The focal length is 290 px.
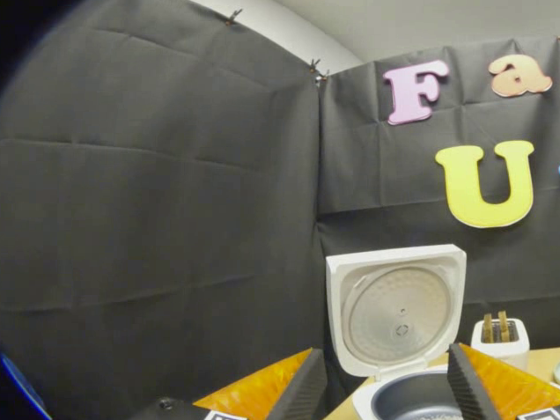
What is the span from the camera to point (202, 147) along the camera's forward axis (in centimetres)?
89.4

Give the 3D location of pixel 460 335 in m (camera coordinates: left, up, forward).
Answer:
(-0.584, -0.499, 0.726)

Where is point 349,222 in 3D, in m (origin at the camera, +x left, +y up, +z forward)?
(-0.277, -0.056, 1.104)

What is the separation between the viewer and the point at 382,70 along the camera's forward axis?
1168 mm

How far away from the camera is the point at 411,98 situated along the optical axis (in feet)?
3.371

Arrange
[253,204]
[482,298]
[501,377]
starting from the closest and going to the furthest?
[501,377] → [482,298] → [253,204]

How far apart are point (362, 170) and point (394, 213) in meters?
0.261

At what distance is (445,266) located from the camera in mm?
411

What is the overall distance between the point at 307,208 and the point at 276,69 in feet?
2.526

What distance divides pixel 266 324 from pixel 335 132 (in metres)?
0.980

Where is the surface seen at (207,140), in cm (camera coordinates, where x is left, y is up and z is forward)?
(25.9, 25.9, 90.8)

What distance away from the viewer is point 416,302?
1.385ft

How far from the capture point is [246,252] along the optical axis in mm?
941

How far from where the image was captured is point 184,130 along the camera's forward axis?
2.795 feet

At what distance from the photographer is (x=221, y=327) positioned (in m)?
0.803

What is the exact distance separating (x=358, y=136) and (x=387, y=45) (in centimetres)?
230.4

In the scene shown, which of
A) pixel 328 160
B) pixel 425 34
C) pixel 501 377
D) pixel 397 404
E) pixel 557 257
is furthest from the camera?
pixel 425 34

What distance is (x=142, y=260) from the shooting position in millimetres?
699

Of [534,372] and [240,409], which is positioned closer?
[240,409]

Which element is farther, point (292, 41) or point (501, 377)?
point (292, 41)

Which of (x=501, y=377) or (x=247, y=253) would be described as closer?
(x=501, y=377)

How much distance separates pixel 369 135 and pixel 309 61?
2.573ft

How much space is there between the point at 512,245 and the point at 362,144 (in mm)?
765
